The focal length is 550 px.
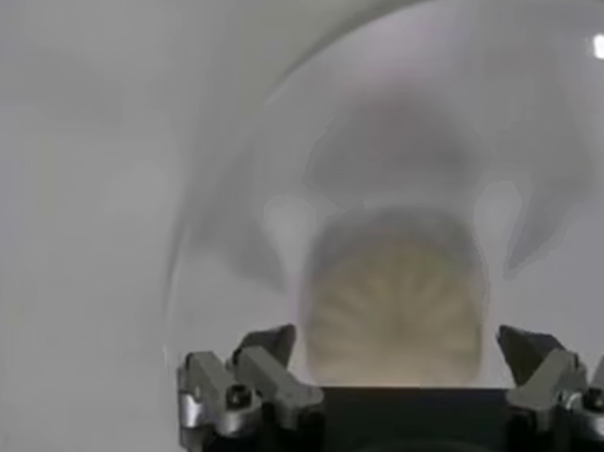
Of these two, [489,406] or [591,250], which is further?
[591,250]

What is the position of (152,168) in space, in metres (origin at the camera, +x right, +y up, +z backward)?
(-0.070, 0.028, -0.270)

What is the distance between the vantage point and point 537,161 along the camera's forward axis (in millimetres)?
248

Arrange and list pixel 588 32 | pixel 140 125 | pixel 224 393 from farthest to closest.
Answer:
1. pixel 140 125
2. pixel 588 32
3. pixel 224 393

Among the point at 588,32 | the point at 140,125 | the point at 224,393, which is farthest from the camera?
the point at 140,125

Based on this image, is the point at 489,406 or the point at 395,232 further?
the point at 395,232

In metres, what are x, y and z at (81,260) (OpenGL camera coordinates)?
(-0.103, -0.016, -0.273)

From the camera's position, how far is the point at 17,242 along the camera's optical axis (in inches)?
10.86

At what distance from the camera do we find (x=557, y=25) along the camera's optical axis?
9.05 inches

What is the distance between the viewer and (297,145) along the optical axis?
245 millimetres

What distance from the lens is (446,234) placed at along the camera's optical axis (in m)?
0.25

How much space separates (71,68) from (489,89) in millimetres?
198

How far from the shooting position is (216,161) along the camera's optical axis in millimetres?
267

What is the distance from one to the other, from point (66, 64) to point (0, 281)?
10.7 centimetres

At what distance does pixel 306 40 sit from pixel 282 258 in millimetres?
105

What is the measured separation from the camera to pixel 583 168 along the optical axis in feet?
0.81

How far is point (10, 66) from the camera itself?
0.28 metres

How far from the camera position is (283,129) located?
242mm

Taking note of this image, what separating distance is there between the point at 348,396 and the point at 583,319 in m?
0.15

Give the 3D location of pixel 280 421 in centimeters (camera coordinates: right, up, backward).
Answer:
(-0.5, -5.3, -15.0)

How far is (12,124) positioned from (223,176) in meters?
0.11

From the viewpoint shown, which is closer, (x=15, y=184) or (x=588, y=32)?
(x=588, y=32)

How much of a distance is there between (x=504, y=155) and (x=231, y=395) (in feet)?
0.56
